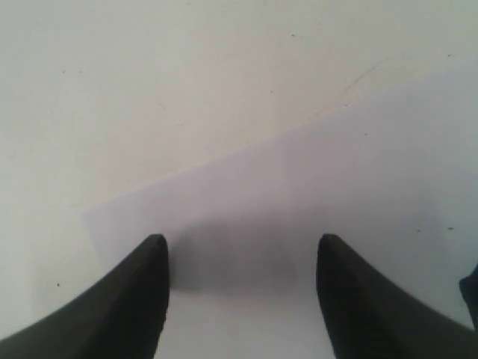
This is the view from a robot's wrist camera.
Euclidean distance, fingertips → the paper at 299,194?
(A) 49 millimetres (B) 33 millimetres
B
